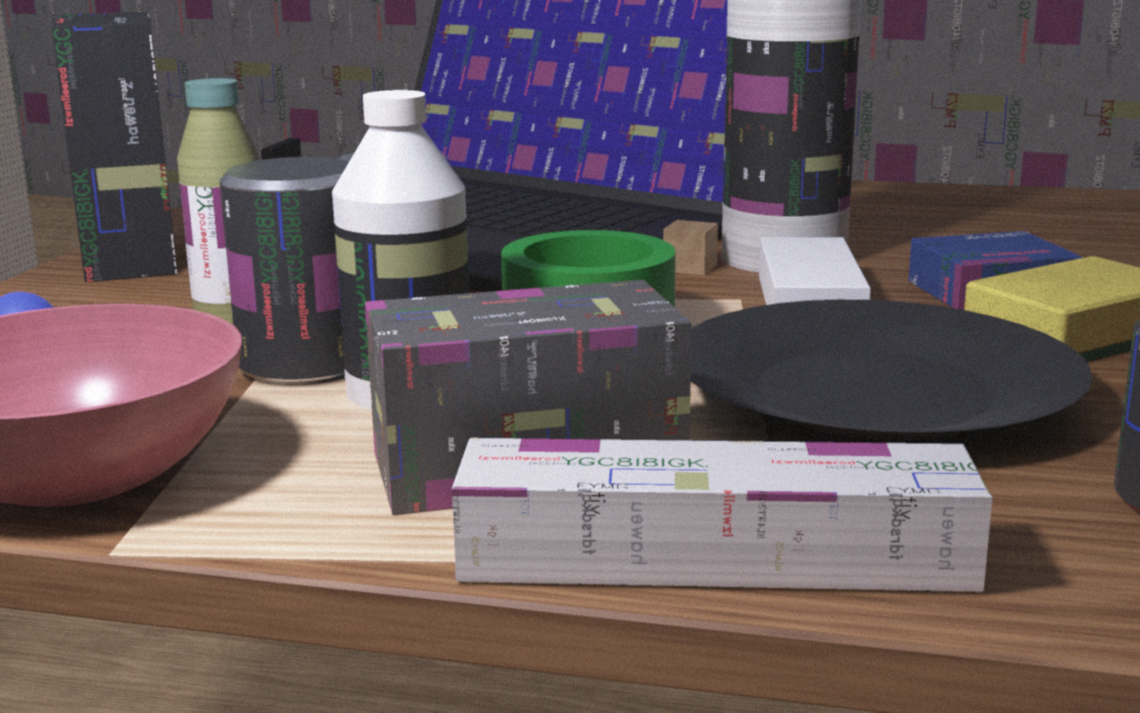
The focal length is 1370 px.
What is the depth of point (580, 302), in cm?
60.4
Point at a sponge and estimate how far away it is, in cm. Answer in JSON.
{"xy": [1067, 303], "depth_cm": 73.9}
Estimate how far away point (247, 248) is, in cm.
70.2
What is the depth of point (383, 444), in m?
0.58
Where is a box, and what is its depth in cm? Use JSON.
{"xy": [115, 144], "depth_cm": 90.7}
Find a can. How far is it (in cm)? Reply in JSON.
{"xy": [284, 268], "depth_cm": 70.0}
